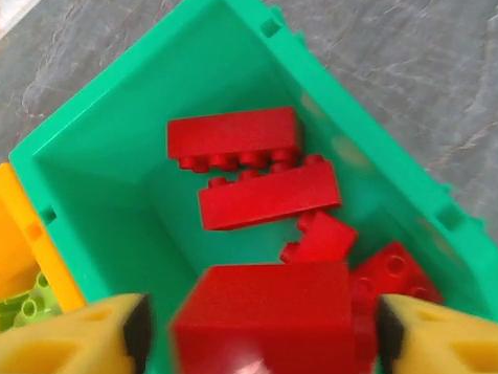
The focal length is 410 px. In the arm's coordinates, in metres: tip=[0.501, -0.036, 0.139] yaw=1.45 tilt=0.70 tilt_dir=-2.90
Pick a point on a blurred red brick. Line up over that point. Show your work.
Blurred red brick: at (269, 314)
Going straight down, the gripper lands at: (264, 314)
Offset right in the image ≈ 0.003 m
Offset up in the image ≈ 0.000 m
Image right, in the arm's axes = (cos(yaw), sin(yaw)) = (cos(1.45), sin(1.45)) = (0.121, 0.993)
Image up, in the arm's axes = (-sin(yaw), cos(yaw)) = (-0.993, 0.121)
Move = offset right * image right + offset up * image up = 0.003 * (0.121, 0.993) + 0.000 * (-0.993, 0.121) = (0.000, 0.003) m
New position = tip + move = (0.501, -0.036) + (0.000, 0.003) = (0.501, -0.033) m
Length of the move = sqrt(0.000^2 + 0.003^2) = 0.003 m
Lined up already (within 0.02 m)? 0.003 < 0.02, so yes
